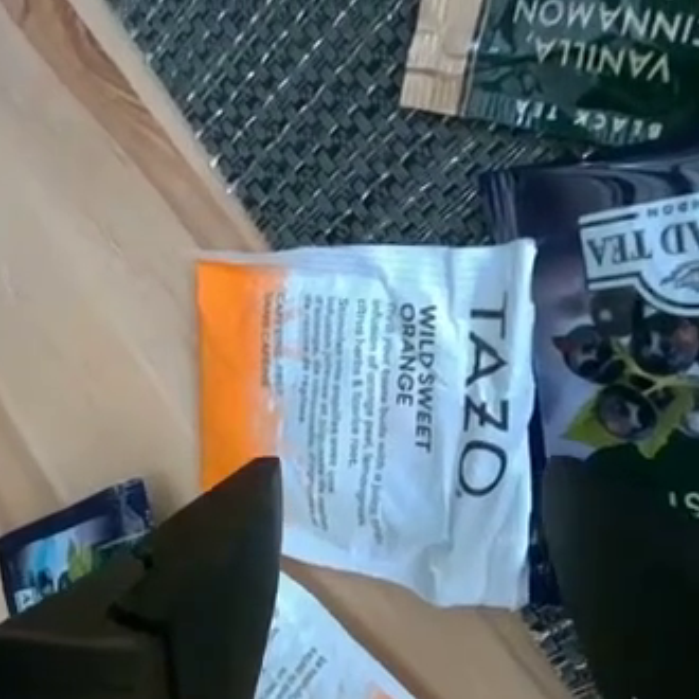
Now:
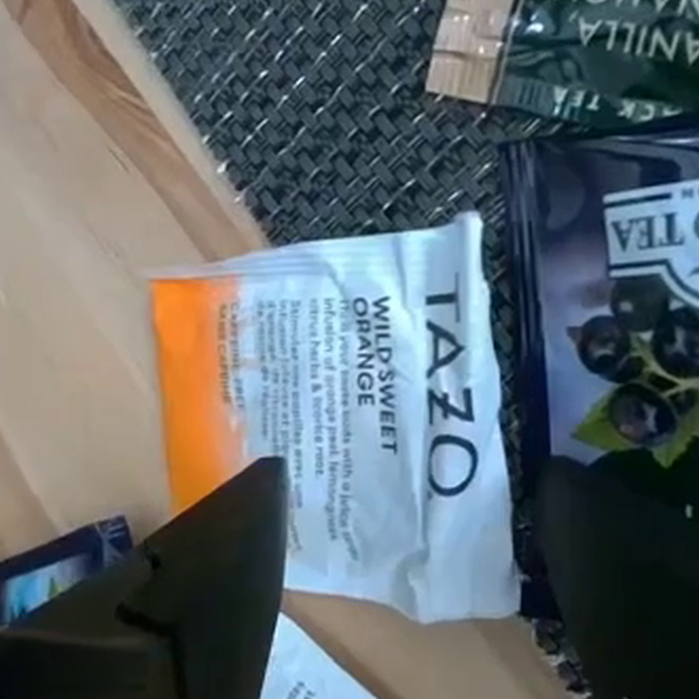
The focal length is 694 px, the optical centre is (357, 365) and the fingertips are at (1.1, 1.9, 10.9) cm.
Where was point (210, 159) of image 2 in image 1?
[203, 154]
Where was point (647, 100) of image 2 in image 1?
[598, 110]
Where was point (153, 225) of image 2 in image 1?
[152, 216]
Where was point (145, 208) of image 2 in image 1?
[143, 201]
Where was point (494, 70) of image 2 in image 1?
[462, 86]
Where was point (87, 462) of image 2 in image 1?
[97, 437]
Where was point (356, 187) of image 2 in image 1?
[337, 179]
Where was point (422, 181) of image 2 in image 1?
[396, 173]
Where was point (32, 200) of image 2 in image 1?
[36, 193]
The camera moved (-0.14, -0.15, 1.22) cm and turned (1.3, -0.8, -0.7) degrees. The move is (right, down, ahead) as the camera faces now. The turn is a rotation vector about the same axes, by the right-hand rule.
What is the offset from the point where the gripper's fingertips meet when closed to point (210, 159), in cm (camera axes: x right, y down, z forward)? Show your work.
Match in image 1: (203, 154)
Lens distortion: small, but the parallax is too slight for a reliable depth
Depth ≈ 13.6 cm
Right of the camera = (x − centre x) × depth ÷ focal length = (210 − 357) × 13.6 ÷ 694 = -2.9 cm
Down from the camera = (y − centre y) × depth ÷ focal length = (159 − 365) × 13.6 ÷ 694 = -4.0 cm
Offset = (right, down, depth) − fingertips = (-2.9, -4.0, 13.6) − (1.1, 1.9, 10.9) = (-4.0, -5.9, 2.7) cm
Between the fingers? no
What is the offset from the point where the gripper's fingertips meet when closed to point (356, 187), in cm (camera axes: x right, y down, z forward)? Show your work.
Match in image 1: (337, 179)
Lens distortion: small, but the parallax is too slight for a reliable depth
Depth ≈ 12.1 cm
Right of the camera = (x − centre x) × depth ÷ focal length = (356 − 357) × 12.1 ÷ 694 = 0.0 cm
Down from the camera = (y − centre y) × depth ÷ focal length = (187 − 365) × 12.1 ÷ 694 = -3.1 cm
Offset = (right, down, depth) − fingertips = (0.0, -3.1, 12.1) − (1.1, 1.9, 10.9) = (-1.1, -5.0, 1.2) cm
Between the fingers? no
